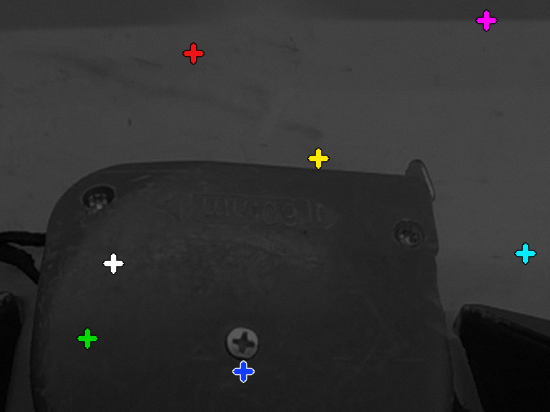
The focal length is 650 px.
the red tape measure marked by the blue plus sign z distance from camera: 7.9 centimetres
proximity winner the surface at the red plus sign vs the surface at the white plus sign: the surface at the white plus sign
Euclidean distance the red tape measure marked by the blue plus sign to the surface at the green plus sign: 2.0 centimetres
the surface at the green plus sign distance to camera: 7.8 centimetres
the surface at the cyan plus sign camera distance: 11.7 centimetres
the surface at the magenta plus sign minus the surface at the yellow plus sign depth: 2.4 centimetres
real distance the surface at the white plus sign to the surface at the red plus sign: 5.6 centimetres
